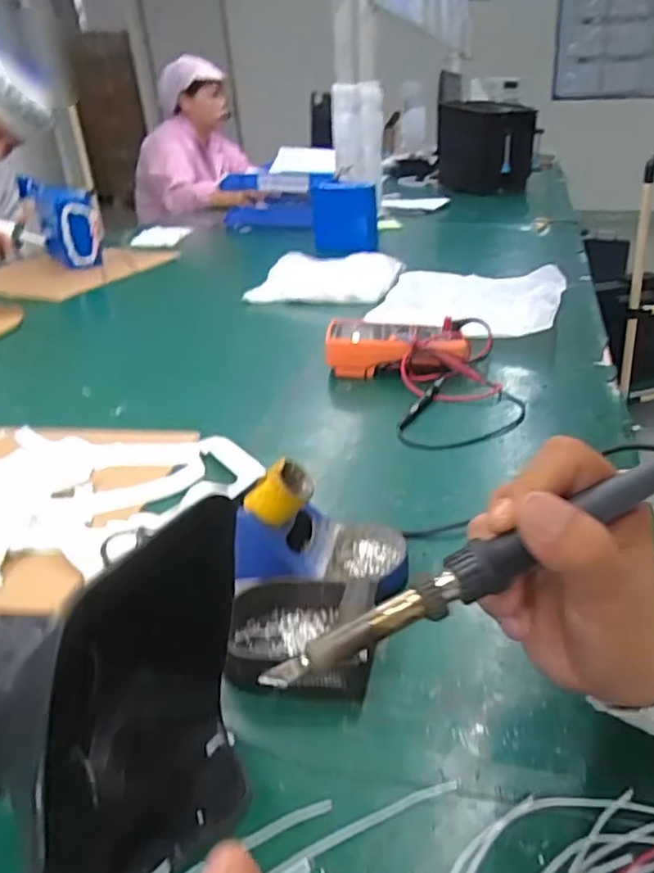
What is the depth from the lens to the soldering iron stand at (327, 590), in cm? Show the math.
Edge pixels: (301, 465), (302, 693)
Real size parallel to the image plane: about 15.6 cm
Size in pixels = sqrt((302 - 301)^2 + (693 - 465)^2) = 228 px
Focal length: about 640 px
Depth = focal length * real size / size in pixels = 640 * 15.6 / 228 = 43.8 cm
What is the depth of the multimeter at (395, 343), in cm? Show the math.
Edge pixels: (324, 348), (471, 348)
Real size parallel to the image plane: about 19.7 cm
Size in pixels = 471 - 324 = 147 px
Depth = focal length * real size / size in pixels = 640 * 19.7 / 147 = 85.8 cm
